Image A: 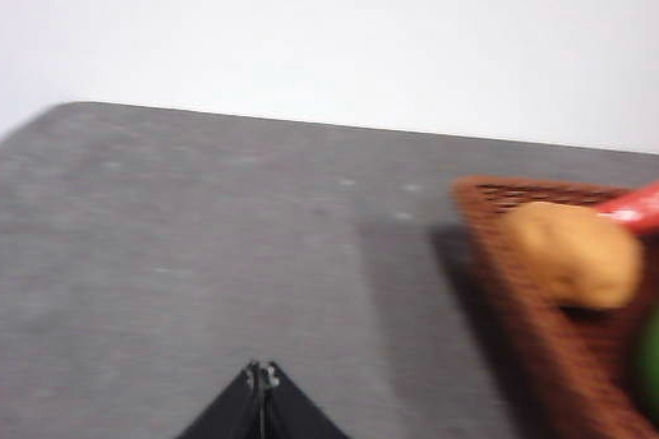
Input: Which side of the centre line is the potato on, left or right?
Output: right
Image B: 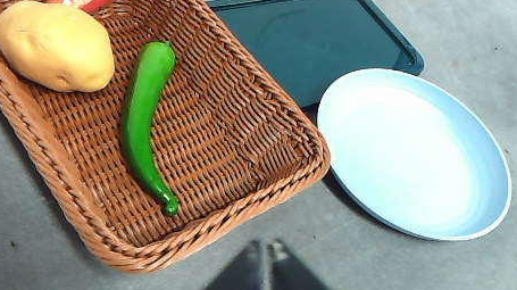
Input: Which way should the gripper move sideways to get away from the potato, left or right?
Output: right
